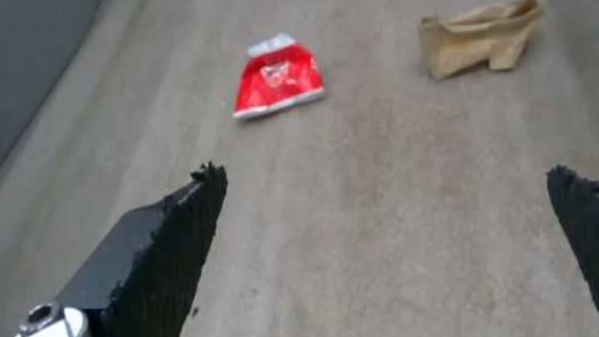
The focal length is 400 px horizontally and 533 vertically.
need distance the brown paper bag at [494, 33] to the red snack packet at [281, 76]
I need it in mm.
354
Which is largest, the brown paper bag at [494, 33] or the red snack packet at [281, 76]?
brown paper bag
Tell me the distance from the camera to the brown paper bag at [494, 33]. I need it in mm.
604
